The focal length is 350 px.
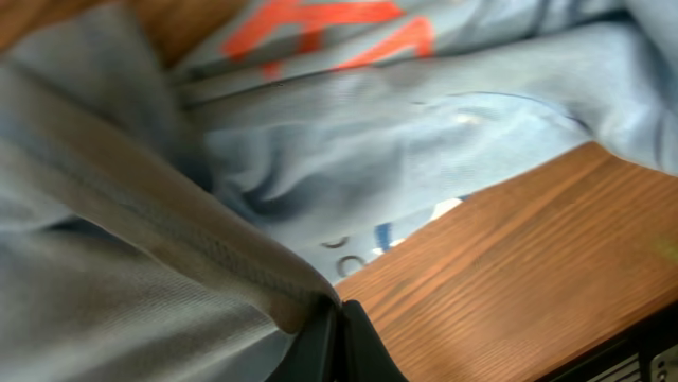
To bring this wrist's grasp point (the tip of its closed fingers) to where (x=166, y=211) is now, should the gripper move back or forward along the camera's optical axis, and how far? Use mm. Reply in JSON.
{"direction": "forward", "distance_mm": 19}

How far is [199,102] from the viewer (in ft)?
0.417

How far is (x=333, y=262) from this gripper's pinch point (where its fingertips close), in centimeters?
8.8

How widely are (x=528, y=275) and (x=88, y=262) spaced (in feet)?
0.846

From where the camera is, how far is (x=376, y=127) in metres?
0.146

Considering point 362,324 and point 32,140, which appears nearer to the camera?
point 362,324

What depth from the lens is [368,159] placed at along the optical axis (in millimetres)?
155

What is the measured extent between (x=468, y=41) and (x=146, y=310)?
0.170 m

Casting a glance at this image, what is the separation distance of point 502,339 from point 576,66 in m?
0.218

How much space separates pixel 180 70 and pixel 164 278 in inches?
3.25

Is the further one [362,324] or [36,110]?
[36,110]

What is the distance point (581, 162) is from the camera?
0.663 ft

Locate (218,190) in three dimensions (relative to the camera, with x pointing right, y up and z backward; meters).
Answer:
(-0.052, 0.001, -0.147)

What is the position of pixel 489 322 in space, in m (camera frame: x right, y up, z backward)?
(0.112, -0.097, -0.256)

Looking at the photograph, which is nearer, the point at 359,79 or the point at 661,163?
the point at 359,79

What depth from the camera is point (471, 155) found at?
16.1 centimetres

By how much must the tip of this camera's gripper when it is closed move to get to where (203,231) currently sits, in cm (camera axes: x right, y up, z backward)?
(-4.4, 2.1, -1.8)

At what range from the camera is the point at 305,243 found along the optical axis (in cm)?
16.1

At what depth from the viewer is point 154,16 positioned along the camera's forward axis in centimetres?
12.2

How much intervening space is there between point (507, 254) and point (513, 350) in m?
0.113

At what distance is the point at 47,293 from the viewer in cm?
14.3

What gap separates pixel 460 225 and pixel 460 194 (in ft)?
0.136

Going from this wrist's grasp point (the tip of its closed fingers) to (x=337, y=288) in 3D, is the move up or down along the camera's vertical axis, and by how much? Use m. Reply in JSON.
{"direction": "down", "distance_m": 0.024}

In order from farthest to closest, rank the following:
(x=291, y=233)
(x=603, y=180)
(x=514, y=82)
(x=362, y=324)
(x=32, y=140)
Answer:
1. (x=603, y=180)
2. (x=291, y=233)
3. (x=514, y=82)
4. (x=32, y=140)
5. (x=362, y=324)

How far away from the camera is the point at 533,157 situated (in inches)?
6.79

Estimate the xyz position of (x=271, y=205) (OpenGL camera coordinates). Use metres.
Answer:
(-0.031, -0.006, -0.154)

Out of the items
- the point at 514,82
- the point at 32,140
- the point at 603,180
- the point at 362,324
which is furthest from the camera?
the point at 603,180
